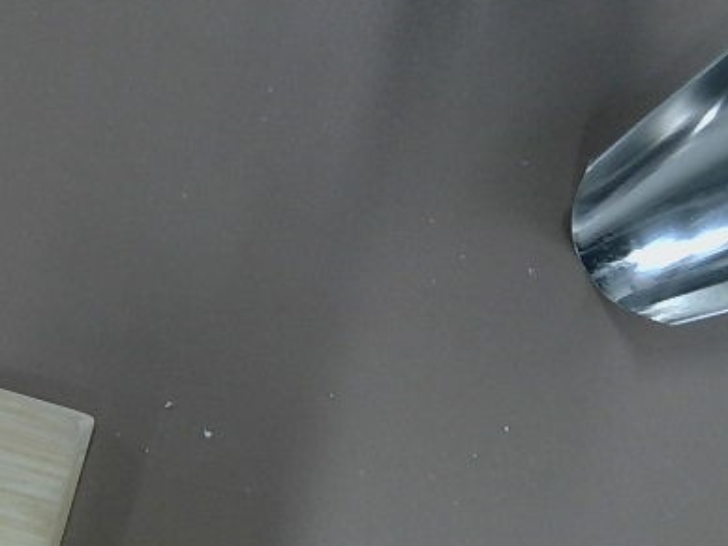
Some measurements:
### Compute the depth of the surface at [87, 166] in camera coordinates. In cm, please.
34.9 cm

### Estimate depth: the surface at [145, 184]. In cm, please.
34.9 cm

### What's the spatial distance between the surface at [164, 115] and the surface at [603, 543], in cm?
24.3 cm

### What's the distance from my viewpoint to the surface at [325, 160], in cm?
34.8 cm

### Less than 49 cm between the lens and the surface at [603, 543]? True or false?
True

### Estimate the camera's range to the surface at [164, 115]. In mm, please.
350 mm

